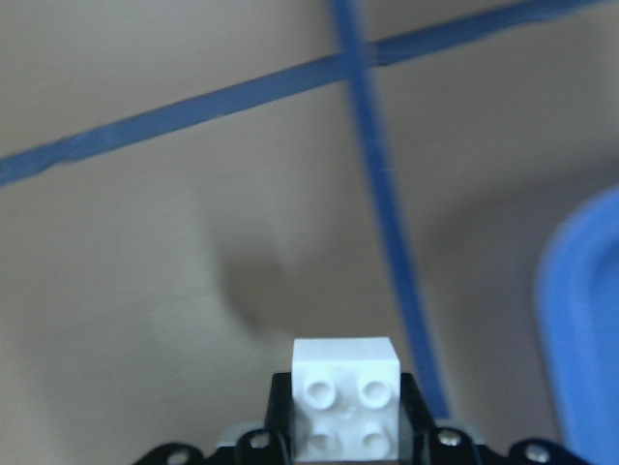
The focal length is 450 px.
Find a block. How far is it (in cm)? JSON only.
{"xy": [346, 377], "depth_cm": 13.3}
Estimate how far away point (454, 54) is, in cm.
19.1
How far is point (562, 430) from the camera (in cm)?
20.5
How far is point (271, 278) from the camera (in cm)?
20.0
